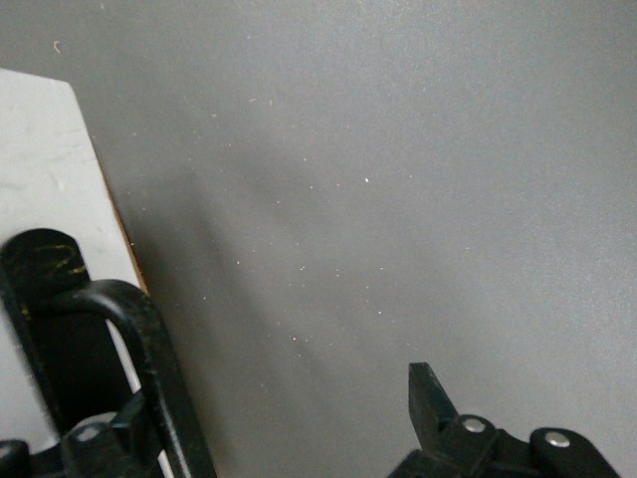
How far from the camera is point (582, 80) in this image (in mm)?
222

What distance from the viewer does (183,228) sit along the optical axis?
283 millimetres

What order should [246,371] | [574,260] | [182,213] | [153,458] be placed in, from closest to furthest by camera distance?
[153,458], [574,260], [182,213], [246,371]

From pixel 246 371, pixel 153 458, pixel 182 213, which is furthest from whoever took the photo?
pixel 246 371

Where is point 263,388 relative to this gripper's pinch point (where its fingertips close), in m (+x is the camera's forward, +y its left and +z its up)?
(0.138, 0.036, -0.052)

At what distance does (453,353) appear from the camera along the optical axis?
27.1 cm

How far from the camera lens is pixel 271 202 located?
0.882ft

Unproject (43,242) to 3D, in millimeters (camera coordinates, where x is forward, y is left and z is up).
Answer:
(131, 96, 0)

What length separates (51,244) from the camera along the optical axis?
13.3 centimetres

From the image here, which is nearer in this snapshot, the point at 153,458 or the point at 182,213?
the point at 153,458

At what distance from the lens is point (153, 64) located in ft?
0.852

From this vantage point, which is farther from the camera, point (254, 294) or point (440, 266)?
point (254, 294)

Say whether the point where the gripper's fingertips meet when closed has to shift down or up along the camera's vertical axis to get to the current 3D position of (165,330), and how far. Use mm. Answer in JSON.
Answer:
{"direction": "up", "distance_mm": 33}

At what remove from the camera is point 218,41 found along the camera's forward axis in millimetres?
250

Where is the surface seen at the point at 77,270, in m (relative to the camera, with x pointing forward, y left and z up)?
(0.139, 0.089, -0.010)

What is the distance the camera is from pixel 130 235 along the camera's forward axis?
0.291 m

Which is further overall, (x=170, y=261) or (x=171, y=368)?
(x=170, y=261)

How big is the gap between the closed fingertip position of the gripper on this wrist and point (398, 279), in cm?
12.6

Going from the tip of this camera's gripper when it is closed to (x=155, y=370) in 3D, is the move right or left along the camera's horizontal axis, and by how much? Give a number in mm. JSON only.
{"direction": "left", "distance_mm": 42}

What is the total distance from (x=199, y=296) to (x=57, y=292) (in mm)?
163

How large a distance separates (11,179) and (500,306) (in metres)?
0.267

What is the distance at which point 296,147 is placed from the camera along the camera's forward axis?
0.846 feet

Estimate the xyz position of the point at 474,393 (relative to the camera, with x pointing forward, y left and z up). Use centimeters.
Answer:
(27.5, -11.0, -10.8)

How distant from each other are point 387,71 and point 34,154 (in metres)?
0.191

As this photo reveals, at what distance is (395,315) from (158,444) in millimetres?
181

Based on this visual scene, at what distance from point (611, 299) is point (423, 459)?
22.9 centimetres

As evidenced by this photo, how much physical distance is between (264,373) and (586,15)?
31.2cm
